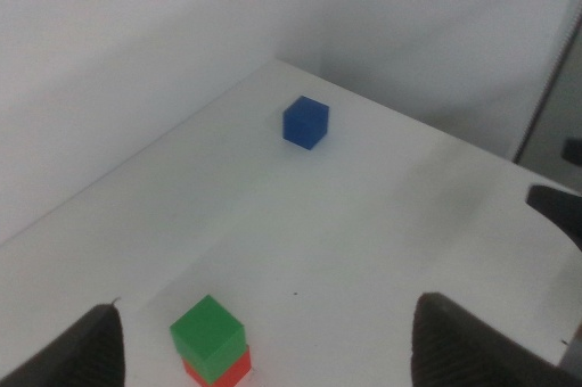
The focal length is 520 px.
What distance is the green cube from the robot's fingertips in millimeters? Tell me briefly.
About 369 millimeters straight-line.
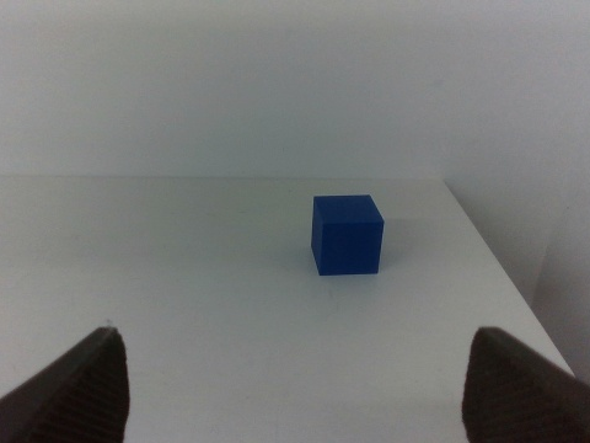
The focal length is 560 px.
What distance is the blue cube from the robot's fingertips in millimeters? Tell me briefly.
About 336 millimeters straight-line.
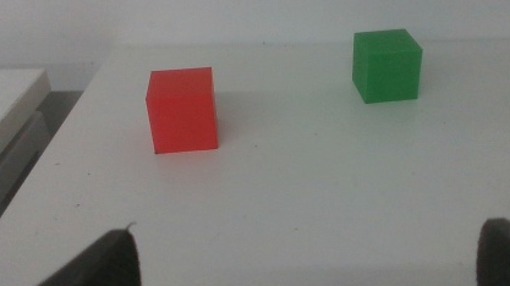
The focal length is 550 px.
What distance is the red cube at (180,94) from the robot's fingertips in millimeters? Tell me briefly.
About 329 millimeters straight-line.
